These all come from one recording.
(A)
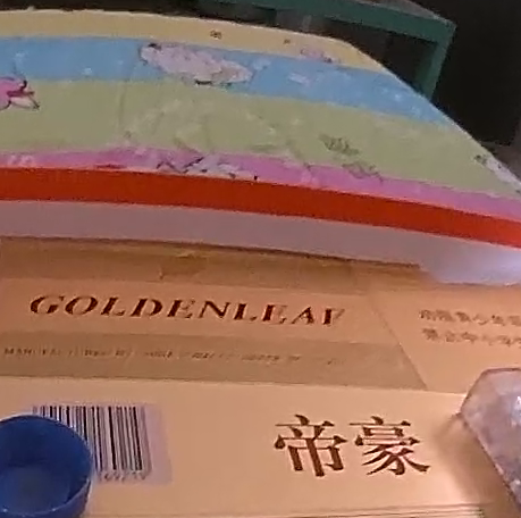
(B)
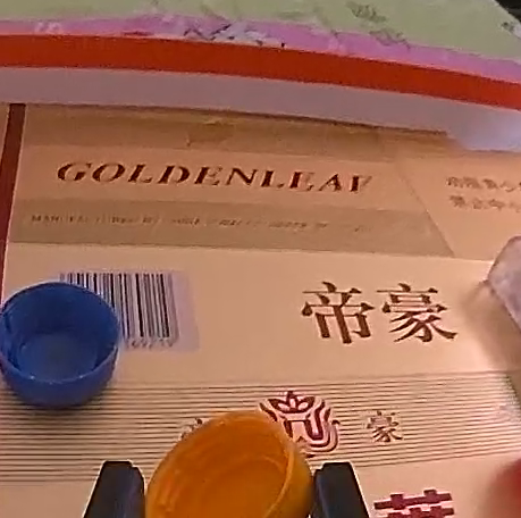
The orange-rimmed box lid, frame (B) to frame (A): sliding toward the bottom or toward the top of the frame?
toward the bottom
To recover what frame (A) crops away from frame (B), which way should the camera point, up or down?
down
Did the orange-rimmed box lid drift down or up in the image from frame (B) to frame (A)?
down
